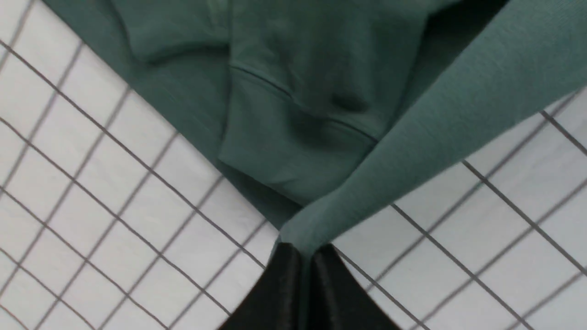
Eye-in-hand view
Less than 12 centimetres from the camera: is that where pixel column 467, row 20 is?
no
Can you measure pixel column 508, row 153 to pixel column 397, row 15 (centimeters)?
about 10.0 centimetres
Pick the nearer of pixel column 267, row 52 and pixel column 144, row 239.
pixel column 267, row 52
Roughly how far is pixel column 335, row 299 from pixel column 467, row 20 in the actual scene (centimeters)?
about 19.3 centimetres
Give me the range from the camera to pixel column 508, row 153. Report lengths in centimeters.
about 23.8 centimetres
